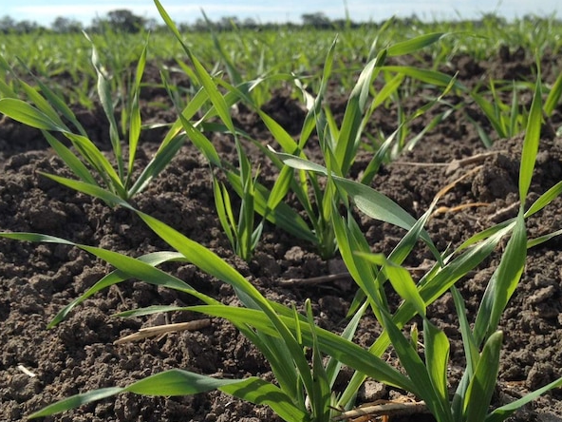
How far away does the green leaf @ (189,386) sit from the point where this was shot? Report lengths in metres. Approximately 0.37 m
